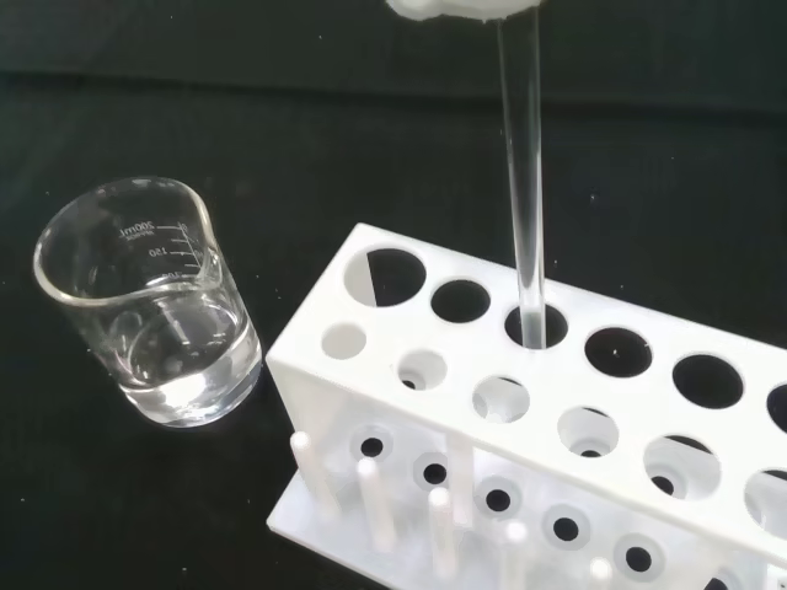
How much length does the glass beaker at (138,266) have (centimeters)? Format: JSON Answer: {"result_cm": 11.4}
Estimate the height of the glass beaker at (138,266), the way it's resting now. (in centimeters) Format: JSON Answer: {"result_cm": 9.9}
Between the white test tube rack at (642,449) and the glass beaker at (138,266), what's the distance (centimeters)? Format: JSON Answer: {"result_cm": 23.4}
